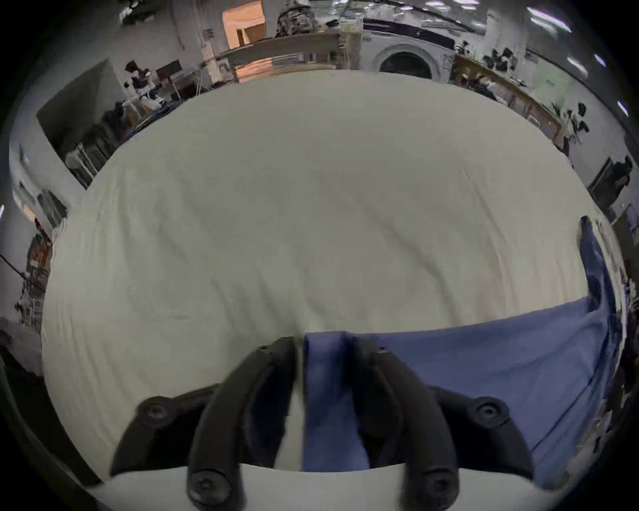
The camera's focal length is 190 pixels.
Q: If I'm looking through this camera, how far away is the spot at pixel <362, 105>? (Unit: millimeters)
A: 243 mm
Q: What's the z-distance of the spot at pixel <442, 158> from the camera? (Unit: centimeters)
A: 17.5 cm
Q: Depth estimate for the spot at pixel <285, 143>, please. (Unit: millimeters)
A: 193 mm
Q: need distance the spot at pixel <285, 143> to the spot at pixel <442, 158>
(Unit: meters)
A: 0.187 m
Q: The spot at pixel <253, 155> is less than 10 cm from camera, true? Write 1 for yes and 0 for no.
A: 0
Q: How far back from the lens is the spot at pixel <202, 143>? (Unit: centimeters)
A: 21.9 cm
